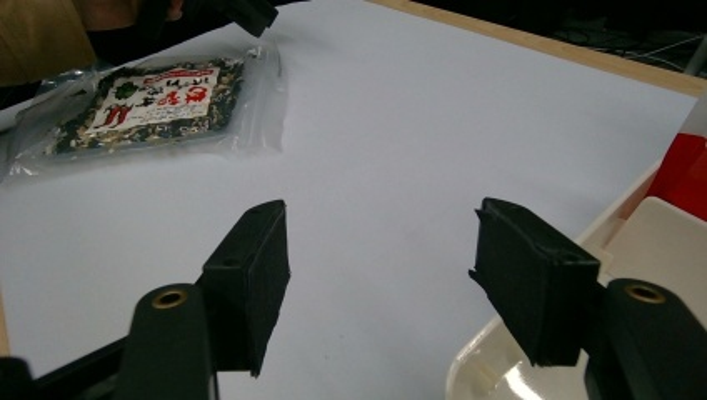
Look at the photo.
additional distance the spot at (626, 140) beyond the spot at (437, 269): 2.3 in
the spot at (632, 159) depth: 10.5 in
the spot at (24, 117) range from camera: 15.4 in
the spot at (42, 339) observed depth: 8.6 in
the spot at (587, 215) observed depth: 9.4 in
